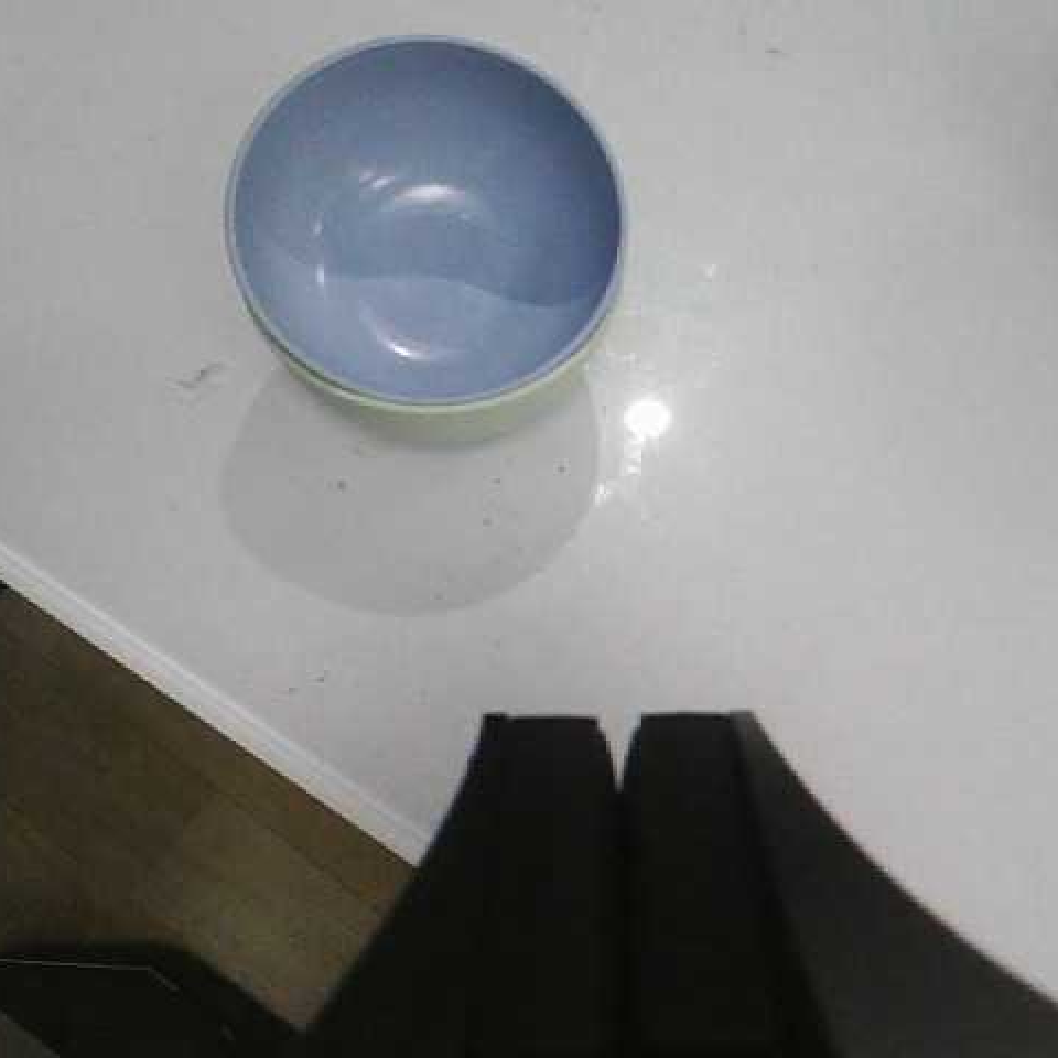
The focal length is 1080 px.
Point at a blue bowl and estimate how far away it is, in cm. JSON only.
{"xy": [426, 225], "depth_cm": 42.2}
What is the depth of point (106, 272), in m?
0.445
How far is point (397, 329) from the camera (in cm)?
41.5
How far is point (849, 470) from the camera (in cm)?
42.5
